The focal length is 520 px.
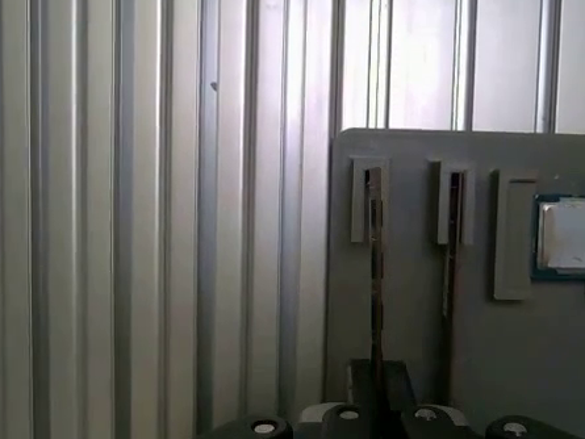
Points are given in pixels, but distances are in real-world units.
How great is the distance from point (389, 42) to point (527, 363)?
0.16 m

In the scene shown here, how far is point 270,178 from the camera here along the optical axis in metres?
0.24

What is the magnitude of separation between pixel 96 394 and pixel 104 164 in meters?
0.11

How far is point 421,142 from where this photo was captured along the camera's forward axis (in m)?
0.23

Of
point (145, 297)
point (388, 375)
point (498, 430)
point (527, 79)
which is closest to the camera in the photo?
point (498, 430)

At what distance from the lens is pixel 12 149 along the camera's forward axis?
0.26m

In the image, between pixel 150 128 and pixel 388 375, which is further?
pixel 150 128

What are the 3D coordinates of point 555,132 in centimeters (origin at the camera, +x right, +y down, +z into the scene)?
(12.1, -4.0, 22.8)

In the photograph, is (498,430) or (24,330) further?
(24,330)

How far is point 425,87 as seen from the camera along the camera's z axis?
235mm

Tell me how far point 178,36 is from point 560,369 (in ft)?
0.78

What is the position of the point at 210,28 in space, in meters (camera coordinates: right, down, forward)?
(-0.037, -0.089, 0.244)

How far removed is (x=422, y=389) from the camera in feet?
0.78

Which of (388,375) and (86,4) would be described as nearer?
(388,375)

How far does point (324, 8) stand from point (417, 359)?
0.551 feet

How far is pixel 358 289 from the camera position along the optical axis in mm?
239

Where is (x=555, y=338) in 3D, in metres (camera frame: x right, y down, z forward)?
(0.122, 0.055, 0.231)

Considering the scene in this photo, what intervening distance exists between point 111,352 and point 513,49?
0.24 meters

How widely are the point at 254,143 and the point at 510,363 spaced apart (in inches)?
6.19

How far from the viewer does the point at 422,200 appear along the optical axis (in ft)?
0.76

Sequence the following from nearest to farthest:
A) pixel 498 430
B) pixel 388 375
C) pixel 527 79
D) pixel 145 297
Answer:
1. pixel 498 430
2. pixel 388 375
3. pixel 527 79
4. pixel 145 297

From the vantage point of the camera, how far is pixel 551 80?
0.23 metres

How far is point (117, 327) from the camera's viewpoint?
257mm
